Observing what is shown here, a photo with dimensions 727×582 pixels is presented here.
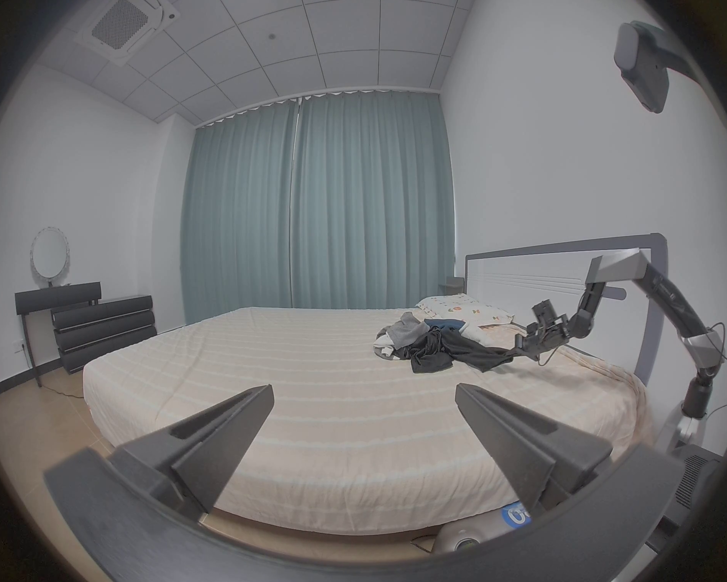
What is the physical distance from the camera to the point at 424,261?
6.463ft

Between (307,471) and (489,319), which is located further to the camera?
(489,319)

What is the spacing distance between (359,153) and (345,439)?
7.584ft

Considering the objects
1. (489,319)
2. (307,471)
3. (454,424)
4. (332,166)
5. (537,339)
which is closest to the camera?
(307,471)

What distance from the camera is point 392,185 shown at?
6.185ft

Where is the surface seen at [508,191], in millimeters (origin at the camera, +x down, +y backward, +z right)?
(-613, -980, 896)

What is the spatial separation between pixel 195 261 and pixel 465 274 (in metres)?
3.061

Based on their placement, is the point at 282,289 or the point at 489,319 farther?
the point at 282,289

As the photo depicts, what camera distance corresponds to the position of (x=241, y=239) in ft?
6.544

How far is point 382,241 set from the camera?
194.7 cm

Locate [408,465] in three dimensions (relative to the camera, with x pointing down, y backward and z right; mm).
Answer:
(309, -278, 80)

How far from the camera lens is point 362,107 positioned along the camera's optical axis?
1.783m

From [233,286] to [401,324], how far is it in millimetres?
2105

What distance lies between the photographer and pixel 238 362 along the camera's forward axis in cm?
63.7

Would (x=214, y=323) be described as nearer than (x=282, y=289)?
Yes

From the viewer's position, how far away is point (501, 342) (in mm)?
804

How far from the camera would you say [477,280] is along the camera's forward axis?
1414 mm

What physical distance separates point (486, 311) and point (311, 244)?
166.8 centimetres

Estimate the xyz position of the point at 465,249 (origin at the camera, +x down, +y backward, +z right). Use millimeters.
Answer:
(-385, -1689, 932)

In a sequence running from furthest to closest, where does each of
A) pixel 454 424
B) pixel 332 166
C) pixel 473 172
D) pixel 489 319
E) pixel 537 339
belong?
pixel 332 166 > pixel 473 172 > pixel 489 319 > pixel 537 339 > pixel 454 424

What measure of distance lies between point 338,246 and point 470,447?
1888 mm

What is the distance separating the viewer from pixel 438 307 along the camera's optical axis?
50.59 inches

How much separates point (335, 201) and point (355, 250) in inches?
21.91
